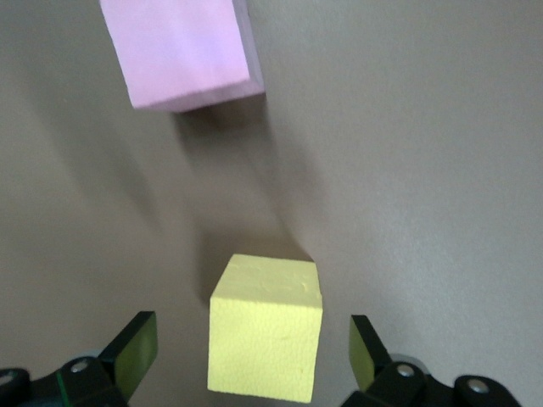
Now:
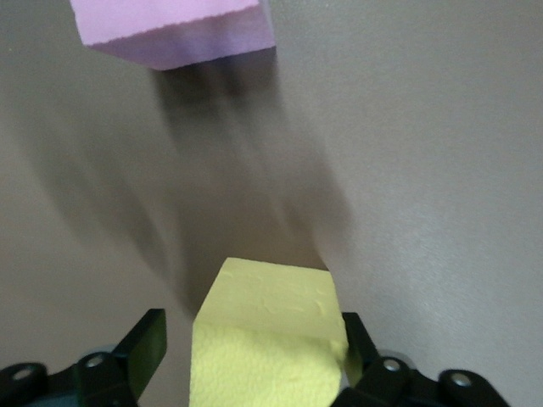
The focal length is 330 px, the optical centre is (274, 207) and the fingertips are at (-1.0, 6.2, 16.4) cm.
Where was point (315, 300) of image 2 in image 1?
[301, 282]
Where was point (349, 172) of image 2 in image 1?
[334, 180]
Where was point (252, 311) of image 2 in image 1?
[253, 290]
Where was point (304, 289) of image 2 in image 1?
[293, 275]
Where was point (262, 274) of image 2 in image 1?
[261, 265]
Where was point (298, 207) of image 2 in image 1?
[288, 212]
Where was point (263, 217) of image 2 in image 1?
[260, 221]
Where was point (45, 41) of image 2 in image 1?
[91, 94]
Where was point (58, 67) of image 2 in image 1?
[101, 112]
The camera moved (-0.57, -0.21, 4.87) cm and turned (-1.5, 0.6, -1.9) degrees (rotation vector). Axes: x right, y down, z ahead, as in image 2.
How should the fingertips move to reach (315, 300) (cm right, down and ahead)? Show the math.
In image 1: (301, 282)
Lens distortion: small
Corrected for the turn = (301, 282) rotated by (1.5, -0.6, 1.9) degrees = (295, 274)
Disparity in y = 274 - 300 = -26 px
Pixels from centre = 274 - 207 = 67 px
Depth = (focal length * move down - pixels from centre * move ahead) / disparity = (330 * (-0.21) - 67 * 4.87) / (-26) = (-69.3 - 326.29) / (-26) = -395.59 / (-26) = 15.2 cm
Right of the camera = (x - centre x) * depth / focal length = (315 - 274) * 15.2 / 330 = 1.9 cm
Down from the camera = (y - centre y) * depth / focal length = (300 - 207) * 15.2 / 330 = 4.3 cm
Offset = (right, down, depth) - fingertips = (1.9, 4.3, 15.2) - (-1.0, 6.2, 16.4) = (2.9, -1.9, -1.2) cm
Between the fingers? no
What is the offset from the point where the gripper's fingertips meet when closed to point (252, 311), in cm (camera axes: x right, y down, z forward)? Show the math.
In image 1: (253, 290)
Lens distortion: small
Corrected for the turn = (253, 290) rotated by (1.5, -0.6, 1.9) degrees = (247, 280)
Disparity in y = 280 - 311 = -31 px
Pixels from centre = 280 - 207 = 73 px
Depth = (focal length * move down - pixels from centre * move ahead) / disparity = (330 * (-0.21) - 73 * 4.87) / (-31) = (-69.3 - 355.51) / (-31) = -424.81 / (-31) = 13.7 cm
Right of the camera = (x - centre x) * depth / focal length = (252 - 274) * 13.7 / 330 = -0.9 cm
Down from the camera = (y - centre y) * depth / focal length = (311 - 207) * 13.7 / 330 = 4.3 cm
Offset = (right, down, depth) - fingertips = (-0.9, 4.3, 13.7) - (-1.0, 6.2, 16.4) = (0.1, -1.9, -2.7) cm
Between the fingers? no
